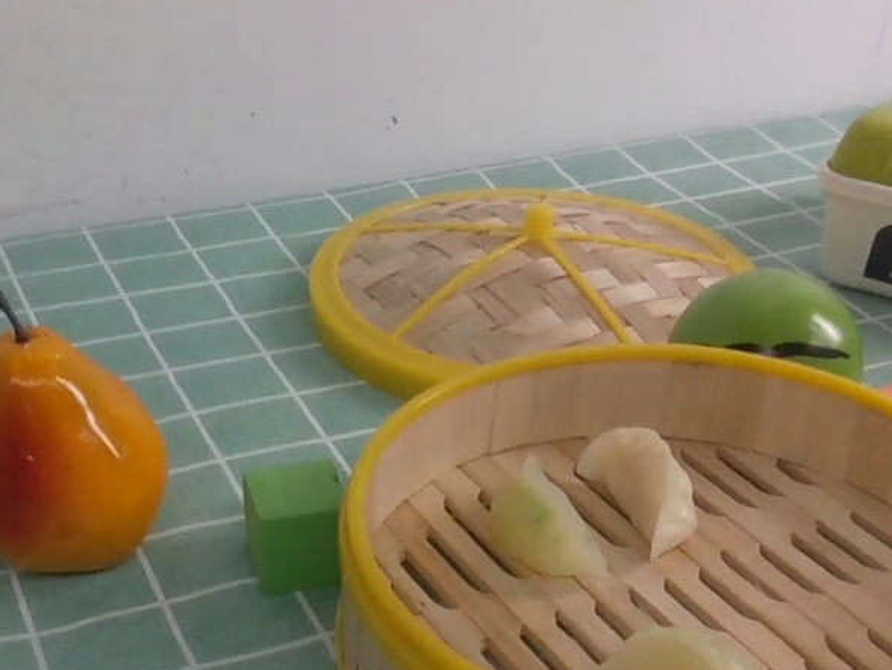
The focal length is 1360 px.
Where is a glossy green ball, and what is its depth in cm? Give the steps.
Location: (768, 329)
Opposite edges: (694, 299), (859, 333)
Size in the image = sqrt((859 - 694)**2 + (333 - 299)**2) = 168 px
Real size ~ 6.4 cm
Distance from the camera = focal length * real size / size in the image = 1360 * 6.4 / 168 = 51.8 cm
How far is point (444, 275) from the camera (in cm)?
64.5
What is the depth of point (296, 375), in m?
0.629
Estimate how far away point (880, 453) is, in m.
0.477
